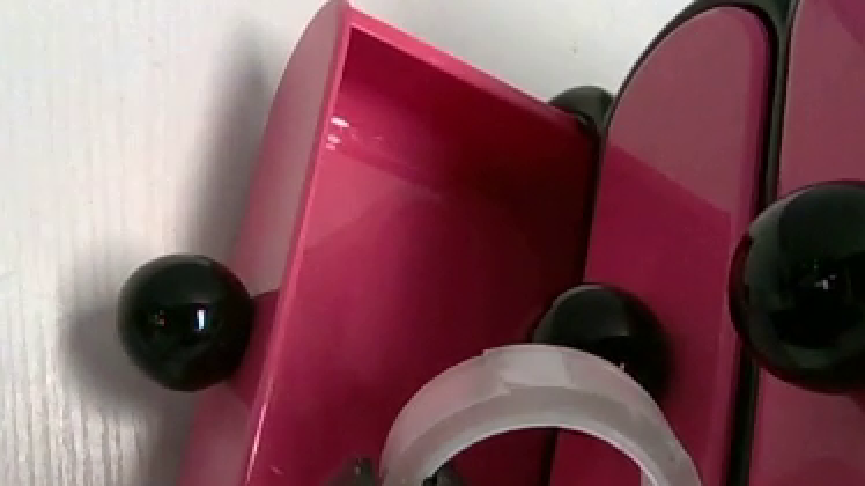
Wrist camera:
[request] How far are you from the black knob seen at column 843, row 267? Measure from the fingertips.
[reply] 7.4 centimeters
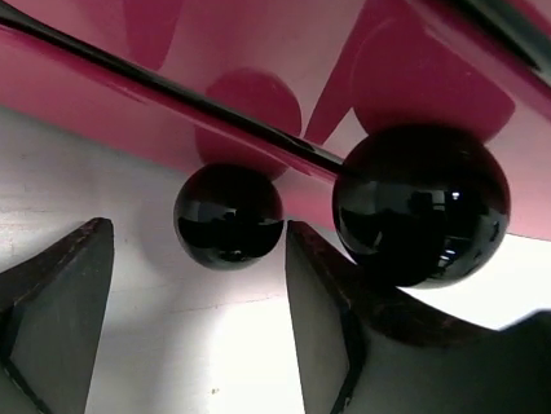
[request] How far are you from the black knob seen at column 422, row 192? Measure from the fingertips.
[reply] 8.2 centimeters
